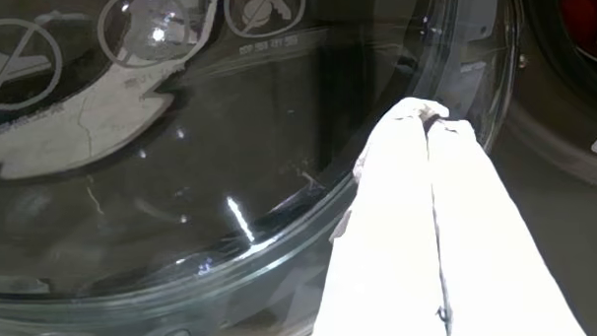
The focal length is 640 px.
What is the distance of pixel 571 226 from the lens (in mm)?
680

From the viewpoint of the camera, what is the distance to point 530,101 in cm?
60.0

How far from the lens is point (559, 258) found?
2.358ft

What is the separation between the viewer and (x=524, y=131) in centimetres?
60.1

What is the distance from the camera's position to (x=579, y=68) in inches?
23.18

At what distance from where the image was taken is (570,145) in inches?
24.54

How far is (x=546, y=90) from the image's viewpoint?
1.966 feet

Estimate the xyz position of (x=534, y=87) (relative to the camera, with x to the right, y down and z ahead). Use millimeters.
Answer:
(230, -78, 595)

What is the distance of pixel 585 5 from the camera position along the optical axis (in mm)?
746

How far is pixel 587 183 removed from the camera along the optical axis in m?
0.638
